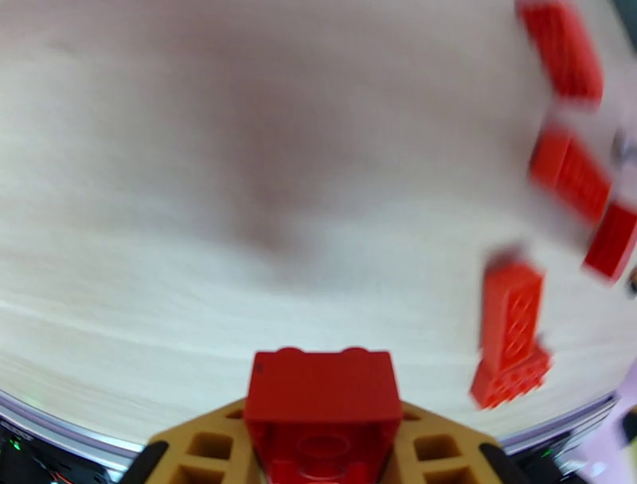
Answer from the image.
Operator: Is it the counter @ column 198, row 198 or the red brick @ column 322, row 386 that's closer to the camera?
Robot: The nearer one is the red brick.
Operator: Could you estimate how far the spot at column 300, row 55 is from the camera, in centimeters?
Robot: Somewhere near 11 cm.
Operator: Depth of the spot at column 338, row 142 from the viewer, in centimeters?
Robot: It's about 13 cm away.
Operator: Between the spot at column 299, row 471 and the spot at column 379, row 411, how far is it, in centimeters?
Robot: Around 3 cm, point to point.
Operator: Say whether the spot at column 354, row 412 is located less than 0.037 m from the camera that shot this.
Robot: nope
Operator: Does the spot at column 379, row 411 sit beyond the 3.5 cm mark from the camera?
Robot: yep
